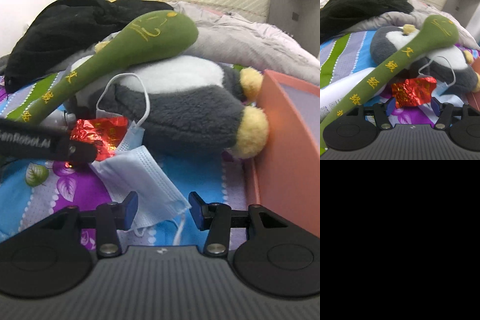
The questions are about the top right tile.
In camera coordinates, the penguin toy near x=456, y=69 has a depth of 7.3 inches.
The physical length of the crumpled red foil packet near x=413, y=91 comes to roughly 3.5 inches.
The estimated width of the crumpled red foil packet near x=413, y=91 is 2.2 inches.
